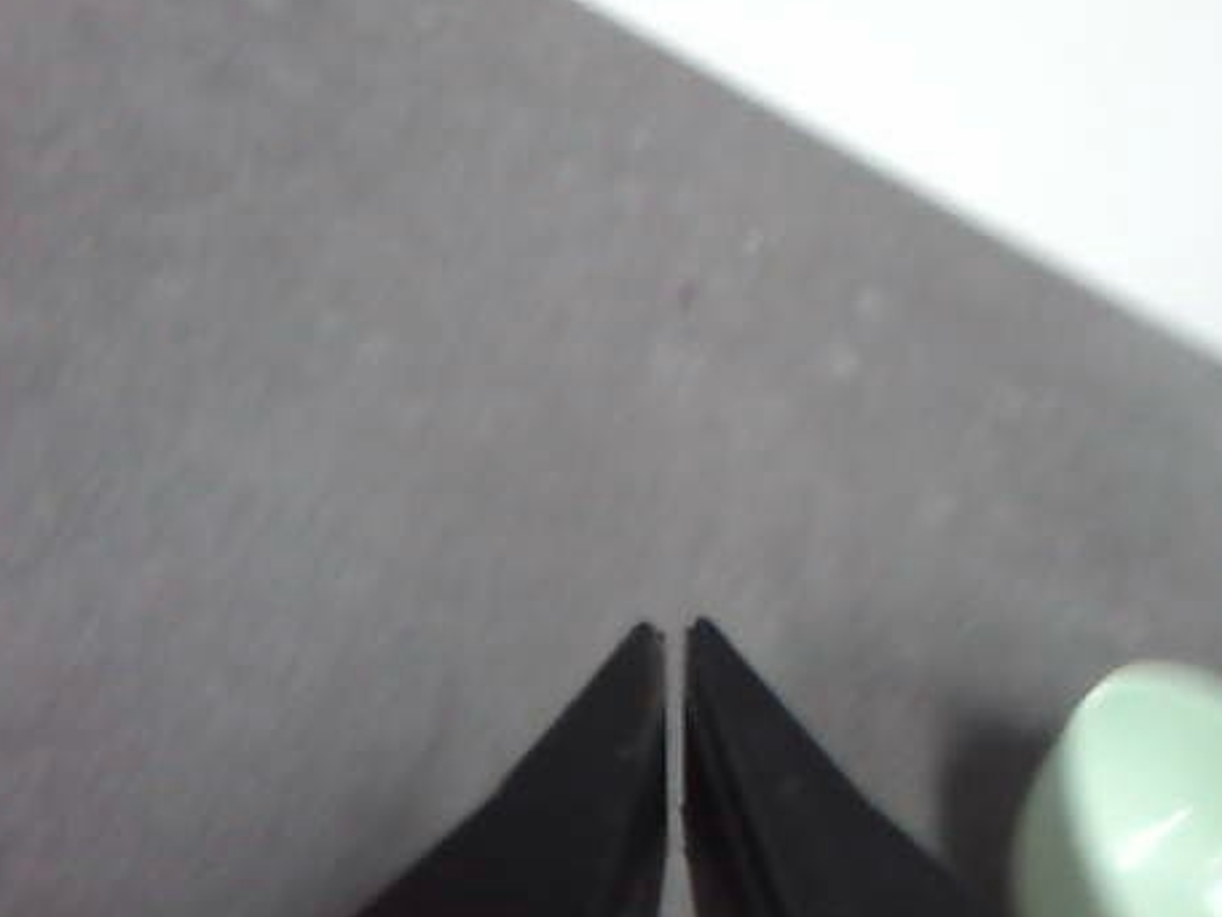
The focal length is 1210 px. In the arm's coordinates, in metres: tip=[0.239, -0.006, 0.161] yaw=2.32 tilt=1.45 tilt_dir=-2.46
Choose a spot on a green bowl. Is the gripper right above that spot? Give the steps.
Green bowl: pixel (1201, 853)
Going straight down, the gripper lands: below the image
Offset right in the image: about 0.227 m
Offset up in the image: about 0.147 m
Image right, in the arm's axes = (cos(yaw), sin(yaw)) = (cos(2.32), sin(2.32)) = (-0.681, 0.732)
Image up, in the arm's axes = (-sin(yaw), cos(yaw)) = (-0.732, -0.681)
Move = offset right * image right + offset up * image up = 0.227 * (-0.681, 0.732) + 0.147 * (-0.732, -0.681) = (-0.262, 0.066) m
Target = tip + move = (0.239, -0.006) + (-0.262, 0.066) = (-0.023, 0.060) m
Length of the move = sqrt((-0.262)^2 + 0.066^2) = 0.270 m
Lined up (within 0.02 m)? 0.270 >= 0.02, so no
